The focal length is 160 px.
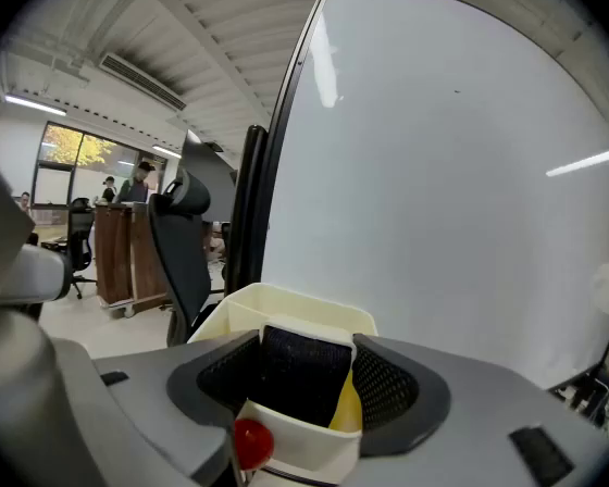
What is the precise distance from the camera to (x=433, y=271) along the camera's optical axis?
0.423ft

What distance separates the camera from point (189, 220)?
59.9 cm

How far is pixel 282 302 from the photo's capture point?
147mm

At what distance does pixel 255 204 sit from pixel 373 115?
15.0 cm

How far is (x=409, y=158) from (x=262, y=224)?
156 mm

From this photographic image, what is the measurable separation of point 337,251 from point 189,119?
3198mm

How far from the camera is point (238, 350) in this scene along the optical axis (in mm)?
74

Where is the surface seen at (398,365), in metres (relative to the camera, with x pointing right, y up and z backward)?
(0.042, -0.054, -0.057)

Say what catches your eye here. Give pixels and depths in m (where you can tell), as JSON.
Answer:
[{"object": "black felt eraser", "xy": [302, 371], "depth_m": 0.082}, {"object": "red round knob", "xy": [252, 442]}]

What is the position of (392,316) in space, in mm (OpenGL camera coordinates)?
(84, -71, -139)

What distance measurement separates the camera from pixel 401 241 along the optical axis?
0.14m

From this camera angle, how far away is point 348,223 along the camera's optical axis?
0.478 feet

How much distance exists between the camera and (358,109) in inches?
5.36

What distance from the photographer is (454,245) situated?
0.12 metres

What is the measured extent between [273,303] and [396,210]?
0.466 ft
